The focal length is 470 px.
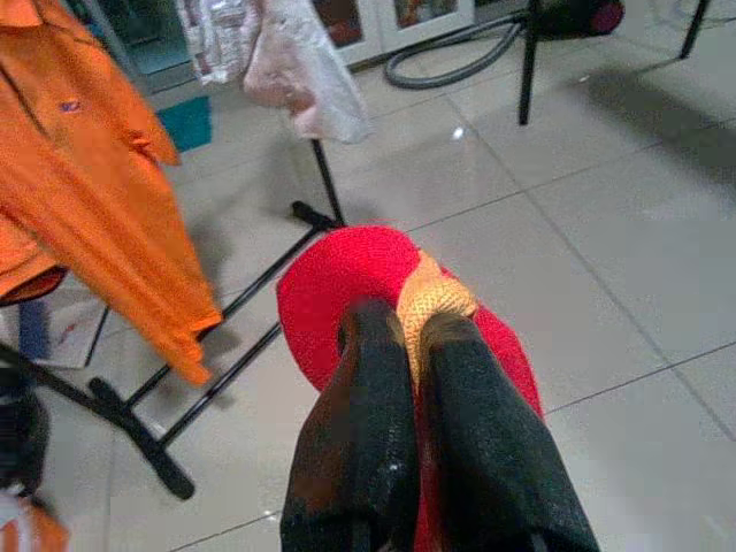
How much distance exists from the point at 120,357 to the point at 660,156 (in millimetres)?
1327

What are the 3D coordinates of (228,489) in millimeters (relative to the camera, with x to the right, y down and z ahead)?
(-257, 387, 844)

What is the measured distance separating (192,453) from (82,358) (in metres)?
0.370

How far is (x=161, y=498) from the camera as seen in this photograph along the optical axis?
856mm

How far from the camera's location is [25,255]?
499mm

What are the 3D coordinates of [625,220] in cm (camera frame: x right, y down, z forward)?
(55.8, -12.4, 100.6)

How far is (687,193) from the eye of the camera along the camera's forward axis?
3.314 ft

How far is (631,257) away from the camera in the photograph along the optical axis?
3.129 feet

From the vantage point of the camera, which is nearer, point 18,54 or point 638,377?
point 18,54

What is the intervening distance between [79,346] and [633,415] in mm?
1146

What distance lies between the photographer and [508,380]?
0.225 feet

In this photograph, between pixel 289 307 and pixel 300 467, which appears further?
pixel 289 307

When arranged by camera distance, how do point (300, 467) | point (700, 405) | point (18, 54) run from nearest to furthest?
1. point (300, 467)
2. point (18, 54)
3. point (700, 405)

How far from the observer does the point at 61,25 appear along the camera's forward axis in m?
0.631

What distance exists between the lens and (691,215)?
3.205 feet

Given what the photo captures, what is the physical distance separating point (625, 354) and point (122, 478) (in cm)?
97.6

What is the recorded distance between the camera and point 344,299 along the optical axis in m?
0.112

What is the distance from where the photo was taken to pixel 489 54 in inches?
56.23

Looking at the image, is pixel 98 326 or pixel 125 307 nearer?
pixel 125 307

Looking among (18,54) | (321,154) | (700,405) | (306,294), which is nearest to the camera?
(306,294)

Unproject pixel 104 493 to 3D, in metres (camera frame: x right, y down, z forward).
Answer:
(-0.504, 0.412, 0.881)

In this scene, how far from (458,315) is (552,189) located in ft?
3.644

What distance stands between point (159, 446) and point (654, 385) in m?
0.912
